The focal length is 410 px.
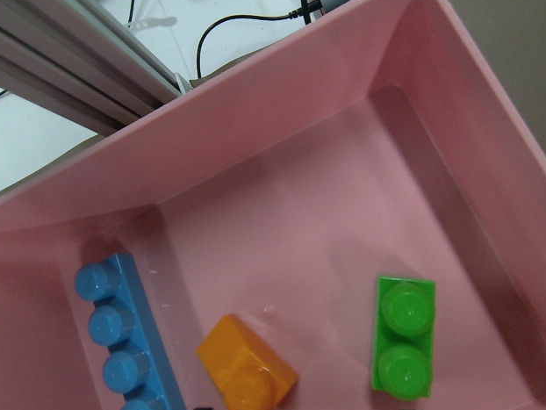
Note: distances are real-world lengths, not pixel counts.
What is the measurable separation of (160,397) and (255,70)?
0.730 feet

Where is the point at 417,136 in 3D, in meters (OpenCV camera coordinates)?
(0.099, -0.047, 0.278)

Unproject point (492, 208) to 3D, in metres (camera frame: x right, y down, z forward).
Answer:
(0.128, 0.002, 0.237)

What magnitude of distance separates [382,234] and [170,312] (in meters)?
0.164

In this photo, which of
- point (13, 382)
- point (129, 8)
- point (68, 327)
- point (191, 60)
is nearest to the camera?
point (13, 382)

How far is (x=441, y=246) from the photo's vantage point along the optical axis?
0.265m

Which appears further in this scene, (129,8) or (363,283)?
(129,8)

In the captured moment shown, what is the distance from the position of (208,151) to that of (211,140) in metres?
0.014

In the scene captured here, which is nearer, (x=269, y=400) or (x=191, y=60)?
(x=269, y=400)

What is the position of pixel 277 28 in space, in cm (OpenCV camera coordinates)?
(0.5, -18.8, 43.3)

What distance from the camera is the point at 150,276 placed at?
31.1 cm

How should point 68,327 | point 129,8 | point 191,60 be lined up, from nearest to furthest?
1. point 68,327
2. point 191,60
3. point 129,8

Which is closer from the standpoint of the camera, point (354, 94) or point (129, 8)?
point (354, 94)

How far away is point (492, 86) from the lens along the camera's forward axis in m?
0.175

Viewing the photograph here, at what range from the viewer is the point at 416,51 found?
9.19 inches

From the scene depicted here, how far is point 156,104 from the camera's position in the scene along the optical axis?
28.4cm

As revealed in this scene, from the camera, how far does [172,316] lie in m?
0.303

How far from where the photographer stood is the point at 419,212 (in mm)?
271

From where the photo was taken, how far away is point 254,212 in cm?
29.8

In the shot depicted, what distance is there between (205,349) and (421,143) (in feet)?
0.663

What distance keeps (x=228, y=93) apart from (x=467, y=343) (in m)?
0.210

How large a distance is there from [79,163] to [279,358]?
0.177 metres

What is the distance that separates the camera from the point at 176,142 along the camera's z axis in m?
0.246
